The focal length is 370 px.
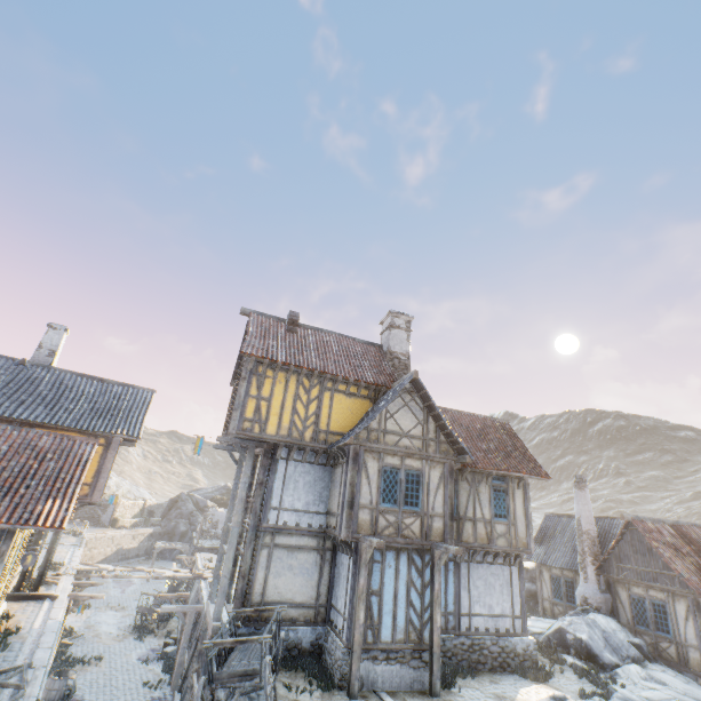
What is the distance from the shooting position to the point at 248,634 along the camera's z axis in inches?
435

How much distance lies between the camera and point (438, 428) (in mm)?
14307

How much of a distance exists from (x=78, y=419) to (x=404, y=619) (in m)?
16.7

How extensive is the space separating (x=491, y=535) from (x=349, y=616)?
6669 millimetres

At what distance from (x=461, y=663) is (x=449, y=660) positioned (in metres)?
0.47

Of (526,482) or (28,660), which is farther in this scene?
(526,482)

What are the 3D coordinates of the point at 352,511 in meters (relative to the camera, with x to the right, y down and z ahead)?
(0.08, 5.48, 12.22)

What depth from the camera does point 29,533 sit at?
14033mm

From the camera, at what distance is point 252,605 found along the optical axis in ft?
39.9

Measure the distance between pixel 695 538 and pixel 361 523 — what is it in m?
19.3

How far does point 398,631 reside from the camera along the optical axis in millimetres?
11522

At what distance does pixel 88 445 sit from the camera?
14457mm

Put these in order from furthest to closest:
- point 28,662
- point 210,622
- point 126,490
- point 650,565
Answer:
point 126,490
point 650,565
point 210,622
point 28,662

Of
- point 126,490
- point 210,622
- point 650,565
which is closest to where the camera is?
point 210,622

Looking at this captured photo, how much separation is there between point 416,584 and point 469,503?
4059 mm

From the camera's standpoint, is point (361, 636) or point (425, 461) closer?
point (361, 636)

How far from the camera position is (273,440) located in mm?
13780

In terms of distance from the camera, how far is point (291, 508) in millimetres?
13708

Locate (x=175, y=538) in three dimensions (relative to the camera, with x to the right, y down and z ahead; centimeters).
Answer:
(-2252, 2435, 4675)

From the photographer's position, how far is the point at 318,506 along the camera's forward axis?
14119mm

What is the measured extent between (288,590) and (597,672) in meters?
12.0

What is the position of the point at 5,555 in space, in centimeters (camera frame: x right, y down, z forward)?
(-1061, 634, 1116)
